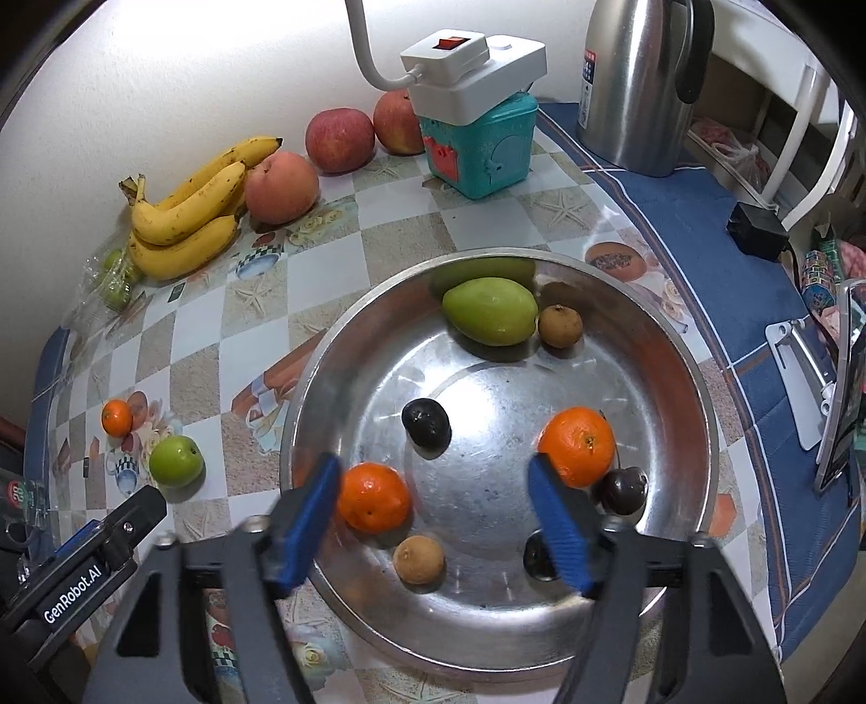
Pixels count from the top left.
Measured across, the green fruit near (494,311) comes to 2.1 inches.
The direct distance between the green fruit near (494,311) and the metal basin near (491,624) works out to 6.7 inches.
